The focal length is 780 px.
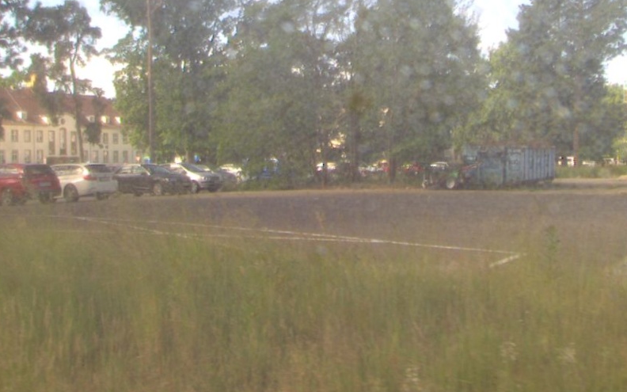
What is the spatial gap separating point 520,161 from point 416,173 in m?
4.50

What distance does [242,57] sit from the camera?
3302 centimetres

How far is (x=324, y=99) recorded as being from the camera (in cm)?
3219

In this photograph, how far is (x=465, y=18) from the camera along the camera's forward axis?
108ft

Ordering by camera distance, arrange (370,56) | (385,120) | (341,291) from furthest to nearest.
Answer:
(385,120) > (370,56) > (341,291)

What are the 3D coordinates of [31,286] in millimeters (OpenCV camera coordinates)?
(-2246, 687, 6150)

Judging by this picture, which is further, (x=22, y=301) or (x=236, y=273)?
(x=236, y=273)

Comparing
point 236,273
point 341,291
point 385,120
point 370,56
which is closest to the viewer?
point 341,291

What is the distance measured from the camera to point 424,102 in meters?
30.6

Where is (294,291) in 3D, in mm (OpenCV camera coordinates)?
(-158, 720, 6095)

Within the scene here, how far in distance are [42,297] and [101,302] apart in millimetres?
570

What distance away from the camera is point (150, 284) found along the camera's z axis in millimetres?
5393

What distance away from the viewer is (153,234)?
5.80m

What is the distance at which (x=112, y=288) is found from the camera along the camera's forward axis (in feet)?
20.6

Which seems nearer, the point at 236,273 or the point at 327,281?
the point at 327,281

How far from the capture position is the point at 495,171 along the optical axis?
1276 inches

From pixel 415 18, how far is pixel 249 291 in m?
27.1

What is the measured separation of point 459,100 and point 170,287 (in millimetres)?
28211

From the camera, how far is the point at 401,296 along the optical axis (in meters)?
5.56

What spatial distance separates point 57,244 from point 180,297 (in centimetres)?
126

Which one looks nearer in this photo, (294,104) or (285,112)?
(294,104)

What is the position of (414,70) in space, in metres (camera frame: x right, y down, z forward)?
(3.90, -4.69, 30.12)

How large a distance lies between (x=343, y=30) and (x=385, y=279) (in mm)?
27838
